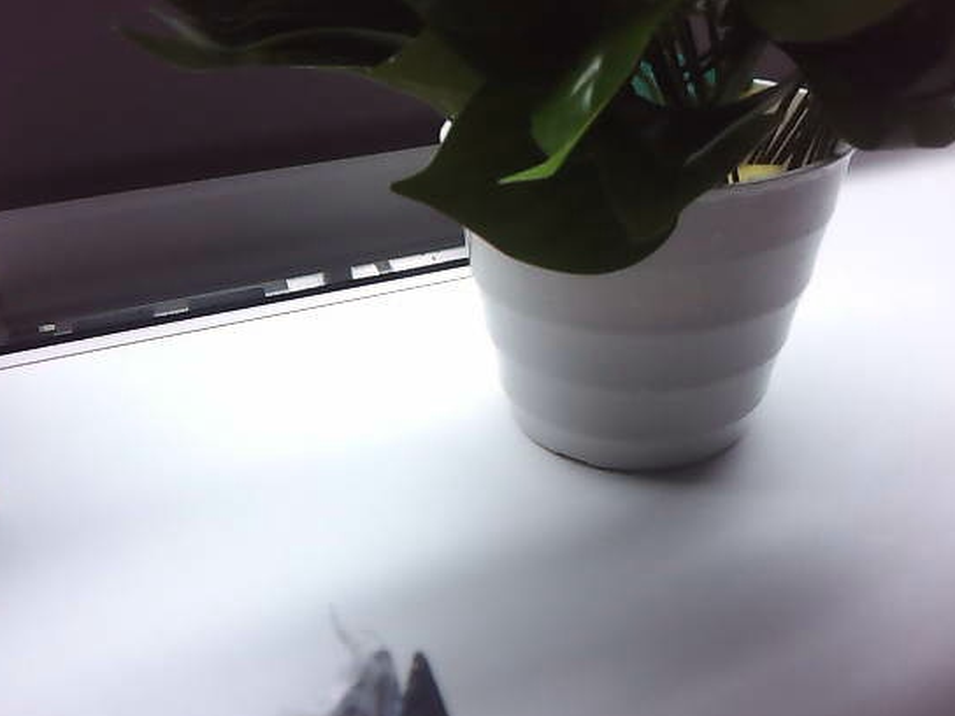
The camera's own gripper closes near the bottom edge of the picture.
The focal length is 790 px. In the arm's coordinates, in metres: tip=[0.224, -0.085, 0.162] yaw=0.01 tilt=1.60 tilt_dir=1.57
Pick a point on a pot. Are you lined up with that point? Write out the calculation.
Pot: pixel (636, 367)
Where the gripper would land if it went straight down: below the image
Gap right in the image ≈ 0.063 m
Gap up in the image ≈ 0.198 m
Image right, in the arm's axes = (cos(yaw), sin(yaw)) = (cos(0.01), sin(0.01)) = (1.000, 0.010)
Image up, in the arm's axes = (-sin(yaw), cos(yaw)) = (-0.010, 1.000)
Move = gap right × image right + gap up × image up = 0.063 × (1.000, 0.010) + 0.198 × (-0.010, 1.000) = (0.061, 0.199) m
Target = tip + move = (0.224, -0.085) + (0.061, 0.199) = (0.285, 0.114) m
Distance to move = √(0.061² + 0.199²) = 0.208 m
Lined up (within 0.02 m)? 0.208 ≥ 0.02, so no
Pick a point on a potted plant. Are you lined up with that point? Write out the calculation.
Potted plant: pixel (639, 192)
Where the gripper would land if it went straight down: below the image
Gap right in the image ≈ 0.049 m
Gap up in the image ≈ 0.111 m
Image right, in the arm's axes = (cos(yaw), sin(yaw)) = (cos(0.01), sin(0.01)) = (1.000, 0.010)
Image up, in the arm's axes = (-sin(yaw), cos(yaw)) = (-0.010, 1.000)
Move = gap right × image right + gap up × image up = 0.049 × (1.000, 0.010) + 0.111 × (-0.010, 1.000) = (0.048, 0.111) m
Target = tip + move = (0.224, -0.085) + (0.048, 0.111) = (0.272, 0.026) m
Distance to move = √(0.048² + 0.111²) = 0.121 m
Lined up (within 0.02 m)? 0.121 ≥ 0.02, so no
